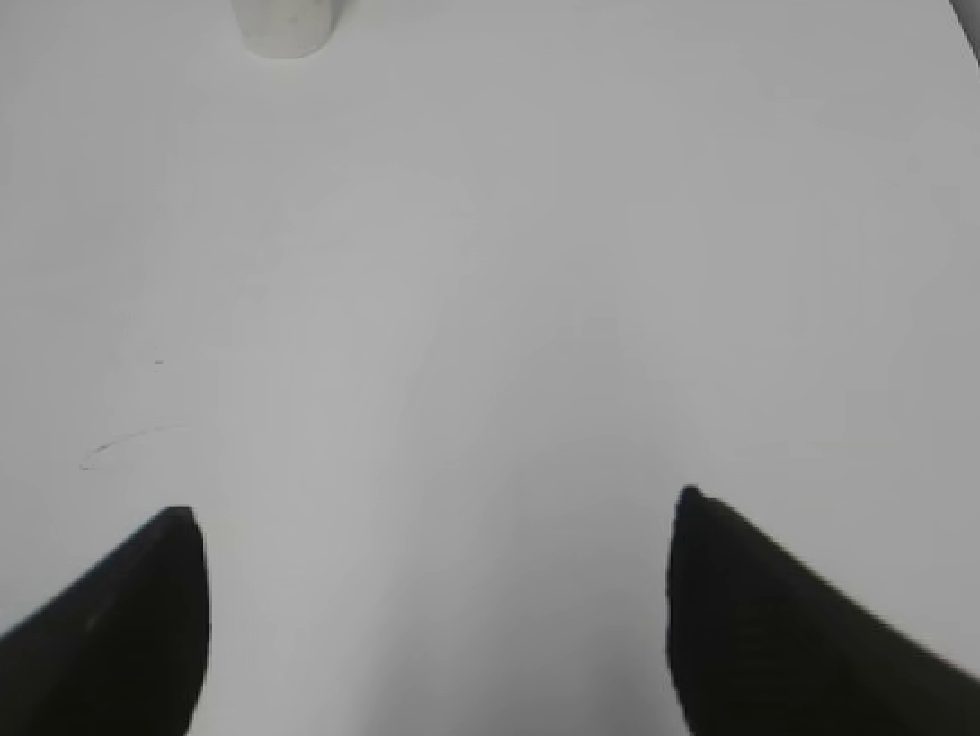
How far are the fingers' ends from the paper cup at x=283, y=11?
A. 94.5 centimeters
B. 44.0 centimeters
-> B. 44.0 centimeters
